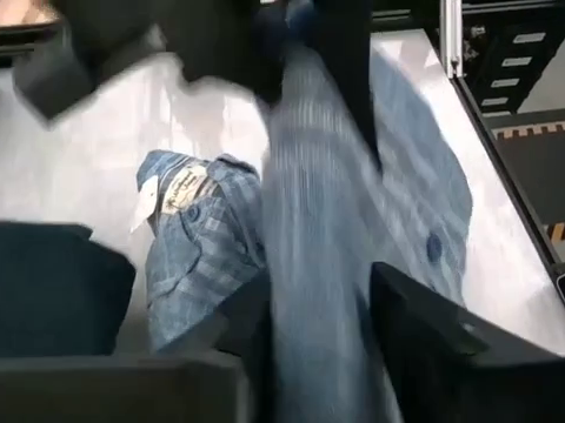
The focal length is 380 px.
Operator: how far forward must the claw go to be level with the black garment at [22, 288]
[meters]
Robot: That'd be 0.130 meters.
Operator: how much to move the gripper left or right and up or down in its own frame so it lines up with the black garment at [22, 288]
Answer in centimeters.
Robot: Move the gripper 19.6 centimeters left and 8.1 centimeters down.
